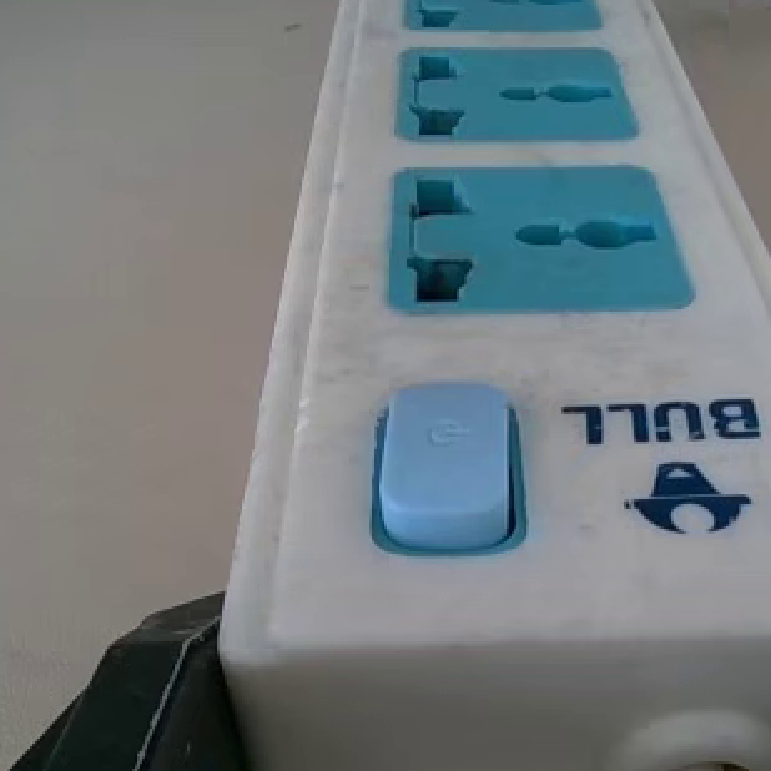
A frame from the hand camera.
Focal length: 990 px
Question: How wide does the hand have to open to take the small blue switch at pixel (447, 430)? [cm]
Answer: 1.1

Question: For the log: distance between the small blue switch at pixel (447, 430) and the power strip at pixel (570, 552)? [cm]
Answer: 1.5

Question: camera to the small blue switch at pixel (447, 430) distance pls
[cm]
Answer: 8.5

